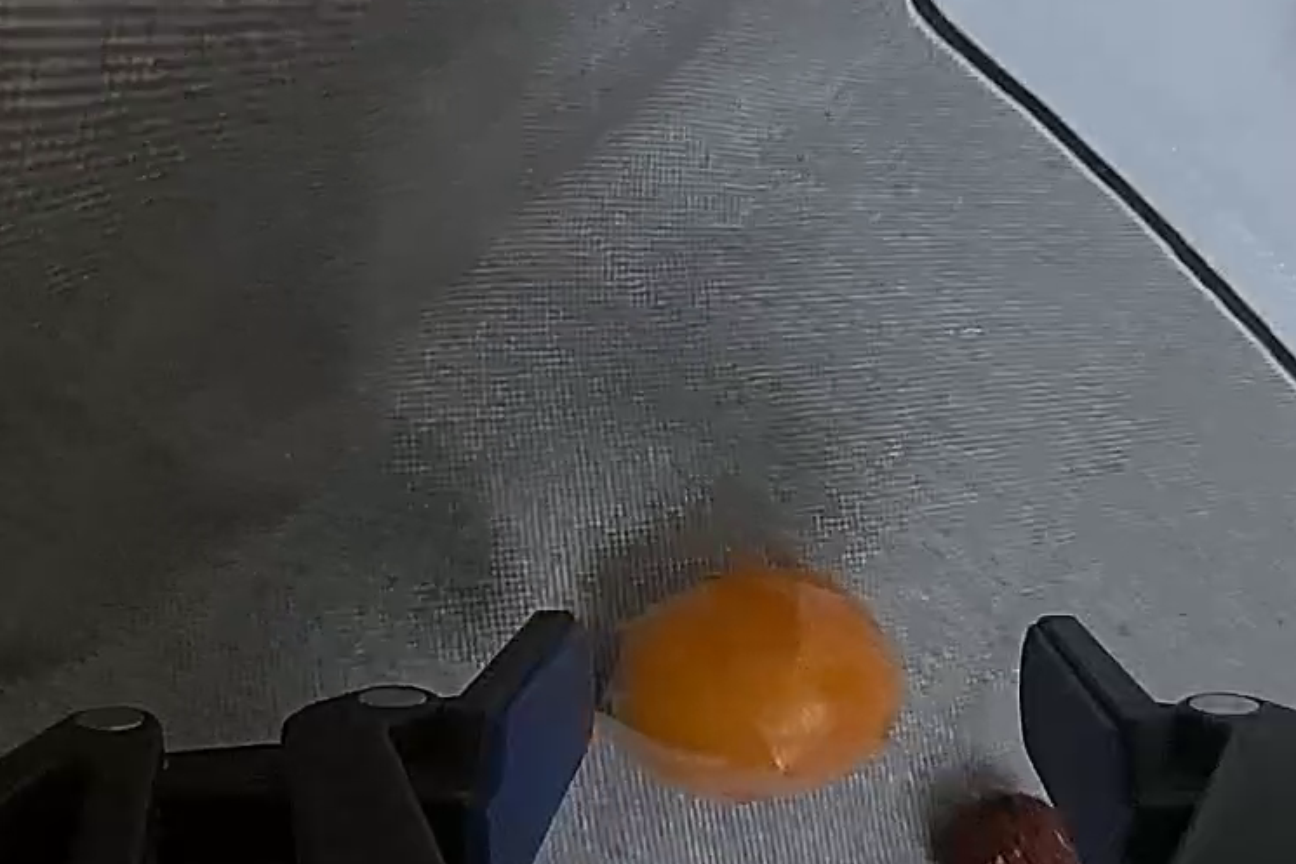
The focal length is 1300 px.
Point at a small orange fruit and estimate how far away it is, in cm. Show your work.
Pixel: (761, 685)
Edge pixels: (629, 743), (879, 630)
Size in the image = √((879 − 629)² + (743 − 630)²) = 274 px
Real size ≈ 4.0 cm
Depth = focal length × real size / size in the image = 1300 × 4.0 / 274 = 19.0 cm
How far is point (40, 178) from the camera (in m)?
0.076
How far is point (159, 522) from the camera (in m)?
0.151
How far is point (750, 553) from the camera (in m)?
0.211
